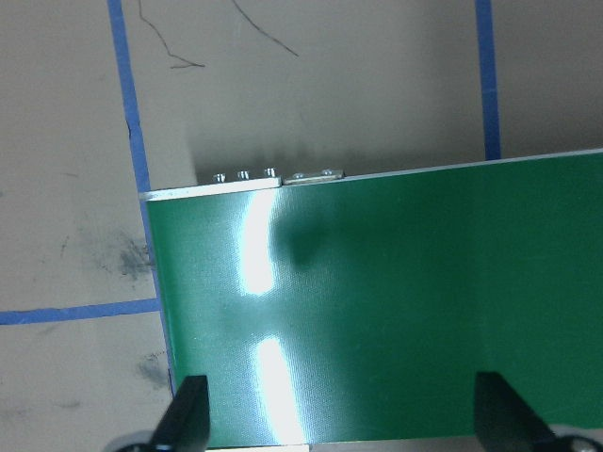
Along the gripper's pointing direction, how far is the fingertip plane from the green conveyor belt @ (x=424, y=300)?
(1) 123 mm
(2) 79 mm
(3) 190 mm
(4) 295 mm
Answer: (2)
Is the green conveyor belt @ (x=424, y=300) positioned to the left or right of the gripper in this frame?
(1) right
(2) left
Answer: (1)
